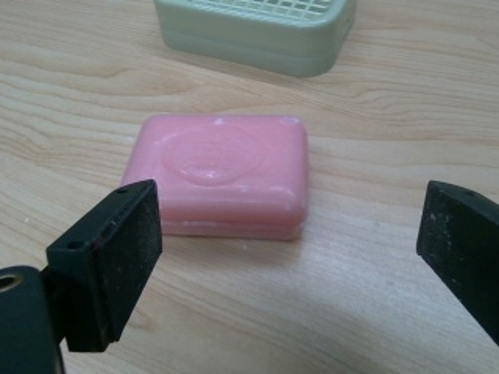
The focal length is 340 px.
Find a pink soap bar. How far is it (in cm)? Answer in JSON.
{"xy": [223, 162], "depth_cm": 14.0}
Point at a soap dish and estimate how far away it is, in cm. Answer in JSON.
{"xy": [276, 35], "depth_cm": 19.3}
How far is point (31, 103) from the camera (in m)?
0.21
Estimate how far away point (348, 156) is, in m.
0.17
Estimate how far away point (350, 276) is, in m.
0.14
